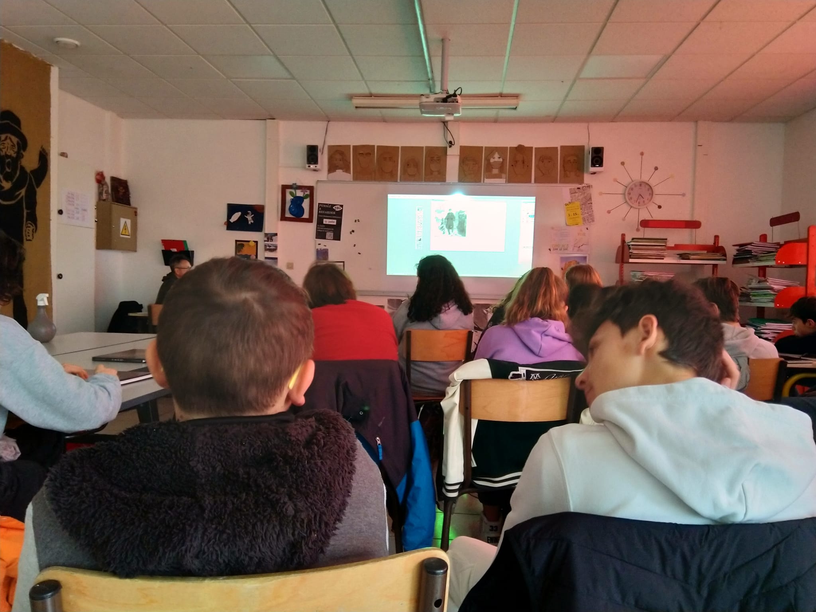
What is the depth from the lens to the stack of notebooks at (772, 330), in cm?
393.4
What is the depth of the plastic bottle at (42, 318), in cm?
227.1
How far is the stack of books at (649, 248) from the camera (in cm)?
465.2
